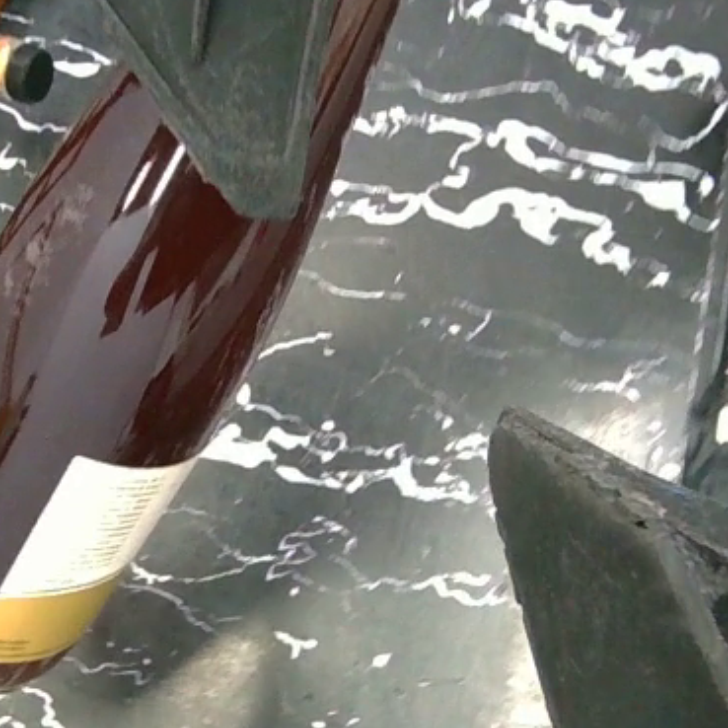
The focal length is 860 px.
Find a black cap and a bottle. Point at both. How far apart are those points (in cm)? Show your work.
Black cap: at (28, 73), depth ≈ 41.1 cm
Bottle: at (133, 285), depth ≈ 18.3 cm
Offset in the image plane ≈ 13.7 cm
Depth offset = 41.1 − 18.3 = 22.8 cm
Total distance = √(offset in the image plane² + depth offset²) = √(13.7² + 22.8²) = 26.6 cm
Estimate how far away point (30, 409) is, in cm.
19.4
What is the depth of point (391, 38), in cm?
46.1
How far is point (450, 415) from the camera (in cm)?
37.3
